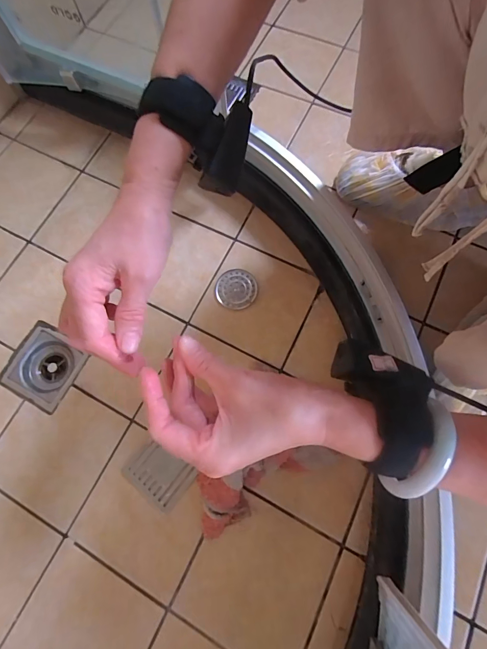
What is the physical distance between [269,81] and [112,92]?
26.3cm

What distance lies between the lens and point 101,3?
23.69 inches

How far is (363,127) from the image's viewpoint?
15.06 inches

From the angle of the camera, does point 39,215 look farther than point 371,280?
Yes

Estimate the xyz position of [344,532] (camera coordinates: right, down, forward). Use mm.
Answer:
(119, 242, 459)

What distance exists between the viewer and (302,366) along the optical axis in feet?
1.65

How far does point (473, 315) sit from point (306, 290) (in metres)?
0.22

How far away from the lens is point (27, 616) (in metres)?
0.44

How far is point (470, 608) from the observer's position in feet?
1.44

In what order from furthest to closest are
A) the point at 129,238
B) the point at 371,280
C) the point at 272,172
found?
the point at 272,172
the point at 371,280
the point at 129,238

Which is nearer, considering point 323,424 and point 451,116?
point 323,424

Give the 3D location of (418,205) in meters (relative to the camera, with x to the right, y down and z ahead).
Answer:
(0.250, -0.172, 0.505)

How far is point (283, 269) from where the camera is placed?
53.7cm

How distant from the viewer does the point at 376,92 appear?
0.34 metres

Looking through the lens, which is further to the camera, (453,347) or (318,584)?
(318,584)

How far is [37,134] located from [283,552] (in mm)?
740

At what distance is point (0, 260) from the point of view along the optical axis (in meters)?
0.55

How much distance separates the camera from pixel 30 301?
54.2 cm

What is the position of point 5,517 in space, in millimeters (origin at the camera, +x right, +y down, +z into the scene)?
(-295, 235, 470)

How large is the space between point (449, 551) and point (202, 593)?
0.27 metres

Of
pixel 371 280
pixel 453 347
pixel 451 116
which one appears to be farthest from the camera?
pixel 371 280

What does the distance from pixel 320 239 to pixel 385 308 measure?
0.13 m

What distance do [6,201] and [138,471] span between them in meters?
0.48
